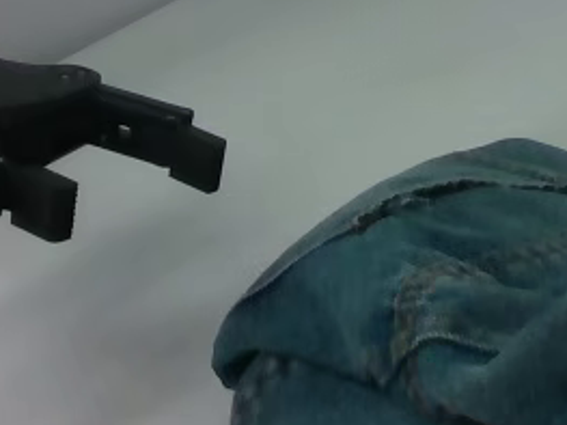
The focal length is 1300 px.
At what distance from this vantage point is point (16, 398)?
53.5 cm

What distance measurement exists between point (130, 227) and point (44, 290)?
0.050 meters

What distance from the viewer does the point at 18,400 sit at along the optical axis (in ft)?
1.747

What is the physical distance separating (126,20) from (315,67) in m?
0.249

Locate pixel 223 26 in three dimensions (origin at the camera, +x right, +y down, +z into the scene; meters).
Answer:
(-0.039, -0.119, 0.832)

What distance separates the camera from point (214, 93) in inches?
28.98

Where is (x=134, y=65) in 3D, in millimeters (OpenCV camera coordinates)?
(-95, -93, 831)

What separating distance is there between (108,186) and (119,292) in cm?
11.7

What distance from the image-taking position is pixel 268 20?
0.806m

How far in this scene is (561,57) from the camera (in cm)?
60.1

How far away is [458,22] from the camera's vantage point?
685 mm

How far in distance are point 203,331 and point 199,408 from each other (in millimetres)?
49

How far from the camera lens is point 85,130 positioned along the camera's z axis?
1.575 feet

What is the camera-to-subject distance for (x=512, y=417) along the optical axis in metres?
0.323

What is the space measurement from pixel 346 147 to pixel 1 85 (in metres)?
0.195

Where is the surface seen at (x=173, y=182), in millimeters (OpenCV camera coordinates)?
(-55, -15, 652)

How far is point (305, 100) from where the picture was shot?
678 mm
